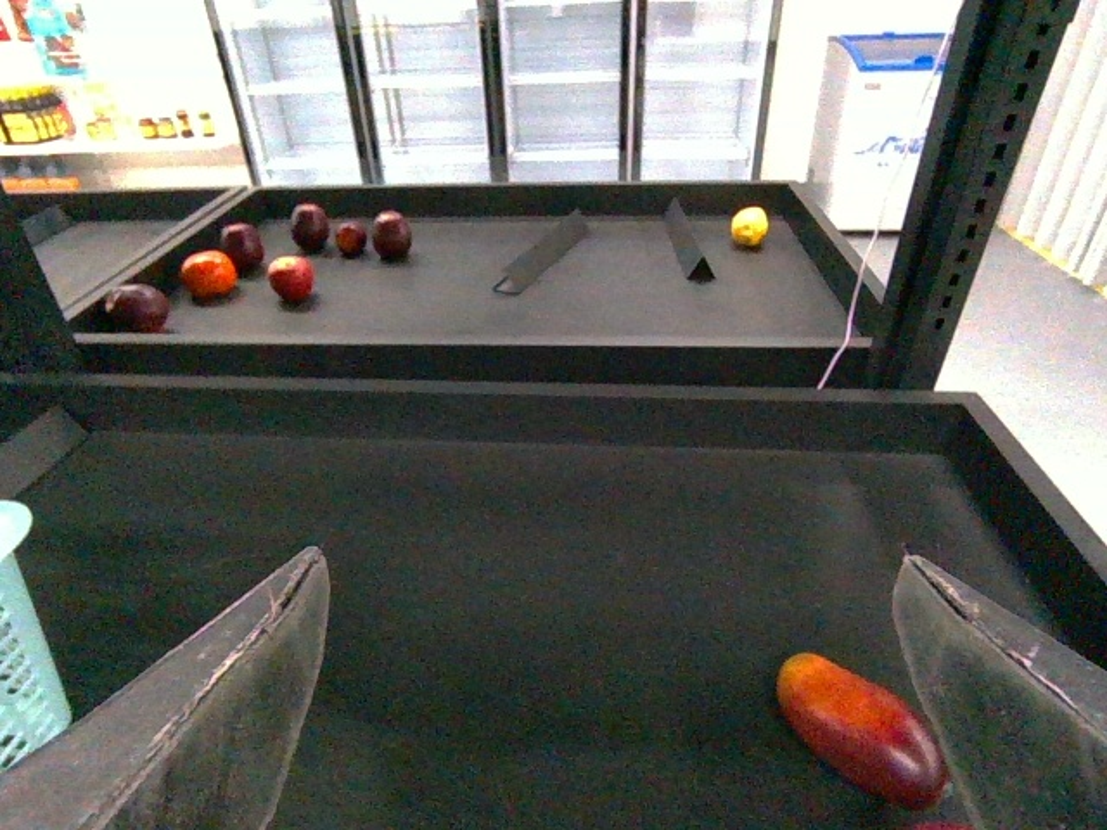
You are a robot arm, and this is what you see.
A laser rangefinder at the camera fires one pulse that strikes both the apple seen at (291, 279) and the elongated orange-red fruit seen at (860, 728). Does the reflection off the apple seen at (291, 279) come back later?
(A) no
(B) yes
Answer: B
Seen from the camera, in which direction would pushing the elongated orange-red fruit seen at (860, 728) sideways never bring it nearer to the apple seen at (291, 279): left or right?
(A) right
(B) left
Answer: A
Does nudging the apple seen at (291, 279) toward the right edge of the picture mean closing in on the elongated orange-red fruit seen at (860, 728) sideways?
(A) yes
(B) no
Answer: A
A caption banner slides in from one edge of the photo. From which edge, top or bottom, must it come to cover the apple seen at (291, 279) before the elongated orange-red fruit seen at (860, 728)?
(A) top
(B) bottom
Answer: A
First claim: the elongated orange-red fruit seen at (860, 728) is not nearer the camera than the apple seen at (291, 279). Second claim: the apple seen at (291, 279) is not nearer the camera than the elongated orange-red fruit seen at (860, 728). Which is mistaken, the second claim or the first claim?
(A) the first claim
(B) the second claim
Answer: A
